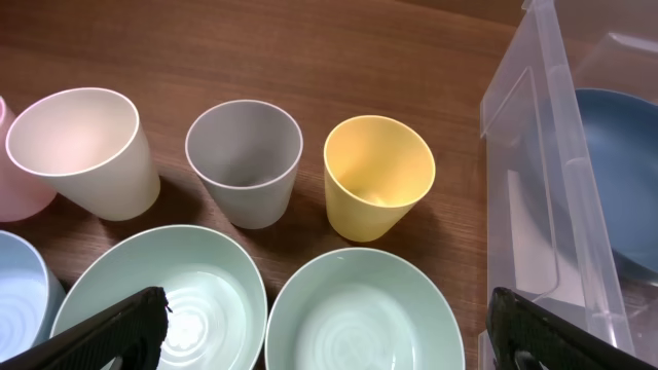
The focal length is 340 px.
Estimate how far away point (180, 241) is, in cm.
23.3
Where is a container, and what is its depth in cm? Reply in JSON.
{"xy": [583, 45], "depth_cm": 32.8}
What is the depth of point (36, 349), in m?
0.061
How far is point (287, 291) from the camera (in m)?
0.213
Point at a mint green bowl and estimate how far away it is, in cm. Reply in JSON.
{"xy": [362, 317], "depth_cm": 25.0}
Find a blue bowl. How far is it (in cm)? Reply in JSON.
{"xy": [31, 288], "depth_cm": 23.8}
